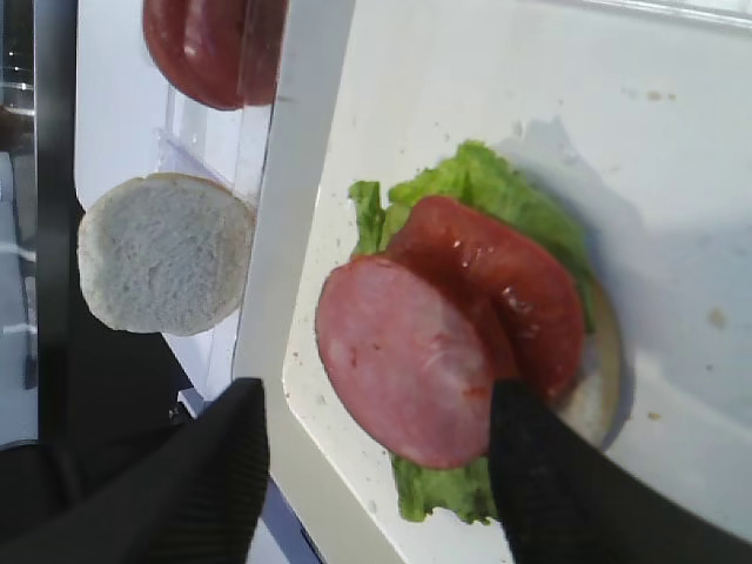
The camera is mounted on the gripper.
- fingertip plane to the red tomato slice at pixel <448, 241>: 4.0 centimetres
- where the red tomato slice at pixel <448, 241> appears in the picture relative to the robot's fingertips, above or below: Above
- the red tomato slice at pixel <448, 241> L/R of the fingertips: Right
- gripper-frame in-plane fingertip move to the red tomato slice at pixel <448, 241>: 1.8 centimetres right / 2.6 centimetres up
